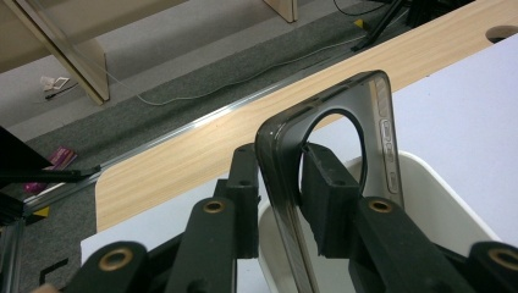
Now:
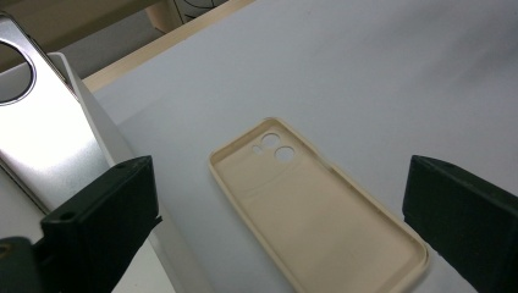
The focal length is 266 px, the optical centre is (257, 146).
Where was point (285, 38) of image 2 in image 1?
out of view
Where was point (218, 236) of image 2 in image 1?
out of view
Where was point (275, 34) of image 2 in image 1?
out of view
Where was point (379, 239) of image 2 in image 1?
out of view
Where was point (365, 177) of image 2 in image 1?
out of view
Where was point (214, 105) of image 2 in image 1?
out of view
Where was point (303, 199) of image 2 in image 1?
out of view
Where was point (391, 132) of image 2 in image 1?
out of view
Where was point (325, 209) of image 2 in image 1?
out of view
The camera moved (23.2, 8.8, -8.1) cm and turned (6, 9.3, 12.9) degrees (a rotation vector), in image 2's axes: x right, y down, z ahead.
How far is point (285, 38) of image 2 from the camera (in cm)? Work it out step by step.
Same point in image 1: out of view, so can't triangulate
Depth by eye ≈ 35.9 cm
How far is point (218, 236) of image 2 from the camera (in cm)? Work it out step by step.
Same point in image 1: out of view, so can't triangulate
Depth by eye ≈ 19.6 cm
